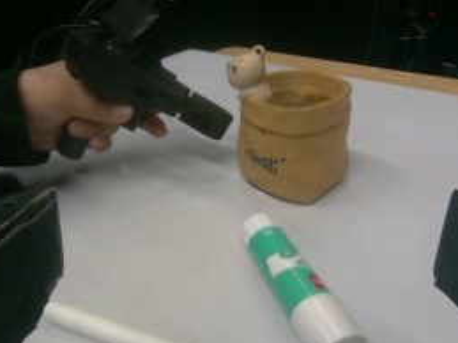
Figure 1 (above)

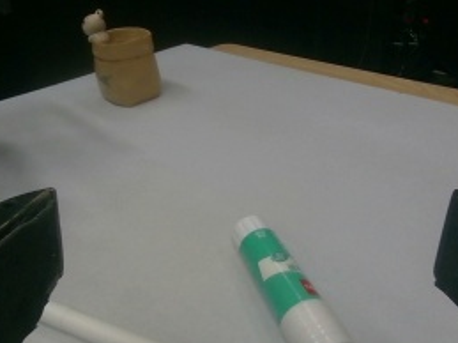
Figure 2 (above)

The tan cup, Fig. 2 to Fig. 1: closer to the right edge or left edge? right edge
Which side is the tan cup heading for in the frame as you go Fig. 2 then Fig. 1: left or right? right
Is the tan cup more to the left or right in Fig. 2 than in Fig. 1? left
